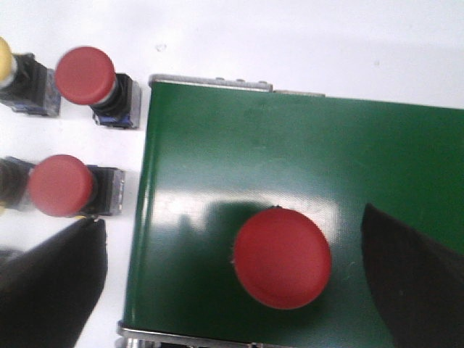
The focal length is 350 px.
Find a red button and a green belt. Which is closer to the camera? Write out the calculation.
Red button: at (283, 257), depth ≈ 13.0 cm
Green belt: at (291, 146), depth ≈ 22.0 cm
Compare the depths: 13.0 < 22.0
Closer to the camera: red button
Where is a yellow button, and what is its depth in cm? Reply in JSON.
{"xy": [3, 61], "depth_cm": 22.9}
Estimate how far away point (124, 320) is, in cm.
21.0
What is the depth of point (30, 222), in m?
0.289
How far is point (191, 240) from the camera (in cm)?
21.4
